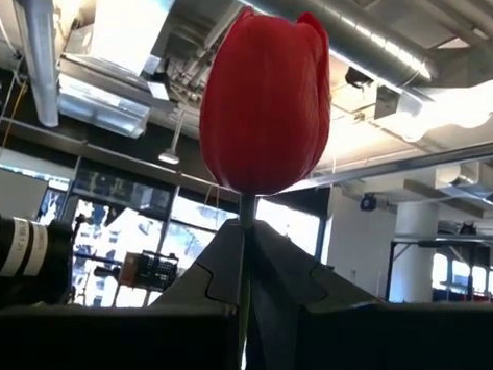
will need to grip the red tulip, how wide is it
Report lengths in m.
0.037 metres
